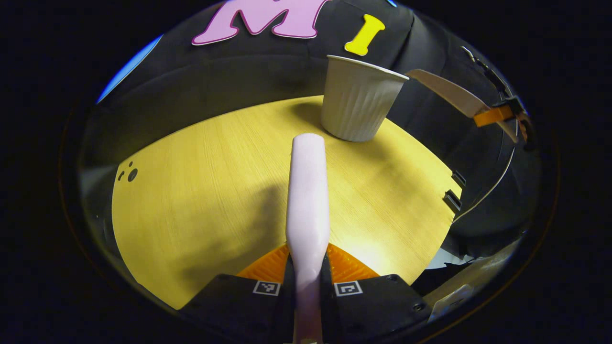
depth at the spot at (348, 180) (centimetres): 29.5
the spot at (340, 260) depth estimate (centimetres): 10.8
the spot at (193, 138) distance to camera (centimetres): 31.9
camera-nearest of the spot at (414, 223) and the spot at (420, 189): spot at (414, 223)
camera-to-spot at (352, 184) distance (centimetres): 29.1
the spot at (392, 178) observed depth (centimetres): 31.4
3D dist the spot at (340, 260) to the spot at (392, 178) (centimetres): 27.7
true distance the spot at (414, 223) to the spot at (348, 180) (centimetres): 18.3
